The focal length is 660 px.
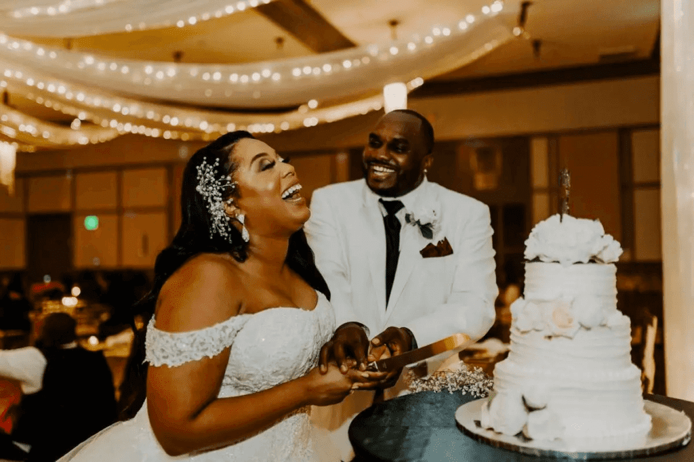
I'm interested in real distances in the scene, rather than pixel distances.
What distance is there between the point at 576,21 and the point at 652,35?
3.98ft

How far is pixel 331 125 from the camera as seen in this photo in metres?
9.64

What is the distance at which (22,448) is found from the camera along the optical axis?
3.29 m

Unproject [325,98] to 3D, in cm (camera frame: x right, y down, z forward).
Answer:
(-16, -101, 501)

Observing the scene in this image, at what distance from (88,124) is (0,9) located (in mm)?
7476

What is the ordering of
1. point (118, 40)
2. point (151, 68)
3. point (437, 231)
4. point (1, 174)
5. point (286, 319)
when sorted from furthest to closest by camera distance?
point (118, 40), point (1, 174), point (151, 68), point (437, 231), point (286, 319)

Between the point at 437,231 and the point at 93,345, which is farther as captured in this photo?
the point at 93,345

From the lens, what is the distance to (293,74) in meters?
4.62

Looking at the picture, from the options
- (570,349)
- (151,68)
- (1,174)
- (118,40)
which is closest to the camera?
(570,349)

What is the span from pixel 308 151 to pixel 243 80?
17.1 feet

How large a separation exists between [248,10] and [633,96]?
5.03 metres

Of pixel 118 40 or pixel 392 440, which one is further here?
pixel 118 40

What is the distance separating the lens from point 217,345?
1728 mm

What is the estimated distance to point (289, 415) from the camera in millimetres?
2055

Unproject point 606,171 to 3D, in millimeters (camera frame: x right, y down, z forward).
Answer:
(3229, -739, 8203)

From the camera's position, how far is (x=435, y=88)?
894 centimetres

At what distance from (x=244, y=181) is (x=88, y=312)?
19.3 feet

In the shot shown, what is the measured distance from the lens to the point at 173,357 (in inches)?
66.6

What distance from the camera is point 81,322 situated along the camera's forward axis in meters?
7.09

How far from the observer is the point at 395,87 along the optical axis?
9.92 feet

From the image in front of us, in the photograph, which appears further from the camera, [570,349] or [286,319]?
[286,319]

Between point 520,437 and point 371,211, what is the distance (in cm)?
125

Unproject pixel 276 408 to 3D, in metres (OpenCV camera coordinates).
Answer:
(-0.19, 0.48, 1.77)
